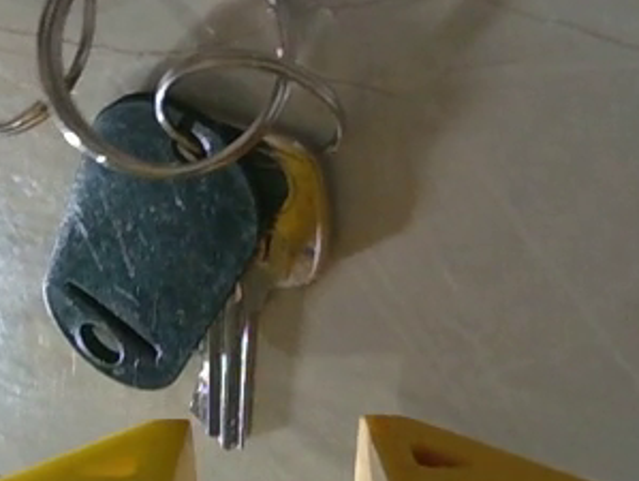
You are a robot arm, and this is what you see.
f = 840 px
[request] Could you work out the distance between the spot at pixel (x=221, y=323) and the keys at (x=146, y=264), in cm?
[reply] 1.2
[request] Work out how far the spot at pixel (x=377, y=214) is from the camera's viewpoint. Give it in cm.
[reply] 8.5
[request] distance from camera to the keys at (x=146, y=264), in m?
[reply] 0.095
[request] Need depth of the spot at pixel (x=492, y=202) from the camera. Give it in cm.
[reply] 7.9
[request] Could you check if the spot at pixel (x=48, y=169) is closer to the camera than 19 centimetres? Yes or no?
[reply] Yes.
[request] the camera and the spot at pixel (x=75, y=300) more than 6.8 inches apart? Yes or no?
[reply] No.
